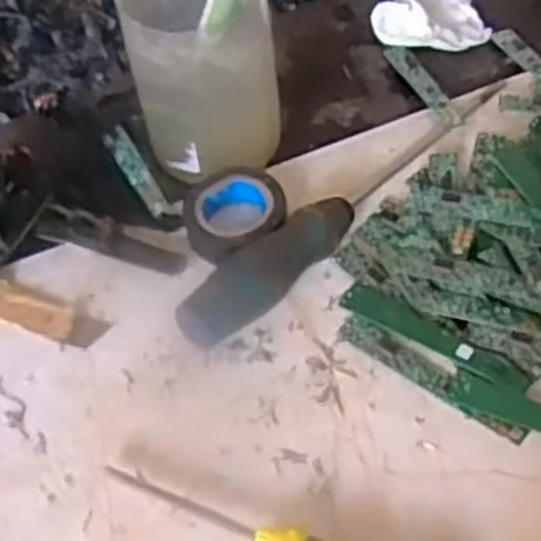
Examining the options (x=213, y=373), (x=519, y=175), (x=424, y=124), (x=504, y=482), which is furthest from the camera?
(x=424, y=124)

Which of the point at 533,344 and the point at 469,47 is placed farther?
the point at 469,47

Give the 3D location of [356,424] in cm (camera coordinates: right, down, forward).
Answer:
(3.8, 6.8, 40.2)

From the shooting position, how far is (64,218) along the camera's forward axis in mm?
479

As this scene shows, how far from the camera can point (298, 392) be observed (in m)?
0.41

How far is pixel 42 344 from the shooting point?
434mm

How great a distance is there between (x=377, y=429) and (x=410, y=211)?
12.4 centimetres

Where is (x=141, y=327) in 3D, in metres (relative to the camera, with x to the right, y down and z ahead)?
(-0.061, 0.027, 0.438)

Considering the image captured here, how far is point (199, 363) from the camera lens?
42.4cm

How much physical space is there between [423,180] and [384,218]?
3.2 cm

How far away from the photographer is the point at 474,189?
467 mm

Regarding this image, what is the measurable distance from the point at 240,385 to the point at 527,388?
129 mm

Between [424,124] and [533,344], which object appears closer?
[533,344]

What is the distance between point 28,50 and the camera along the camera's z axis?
1.22m

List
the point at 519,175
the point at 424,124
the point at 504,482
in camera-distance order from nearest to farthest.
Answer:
the point at 504,482
the point at 519,175
the point at 424,124

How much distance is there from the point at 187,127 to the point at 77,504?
0.633ft

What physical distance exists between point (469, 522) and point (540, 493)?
3.3cm

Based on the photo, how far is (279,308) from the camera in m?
0.44

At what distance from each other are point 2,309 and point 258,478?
0.15 metres

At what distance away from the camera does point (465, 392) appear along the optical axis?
15.94 inches

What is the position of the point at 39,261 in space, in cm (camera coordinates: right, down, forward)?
(-11.4, -0.4, 46.7)

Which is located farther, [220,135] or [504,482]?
[220,135]

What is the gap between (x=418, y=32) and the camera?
55.9 centimetres
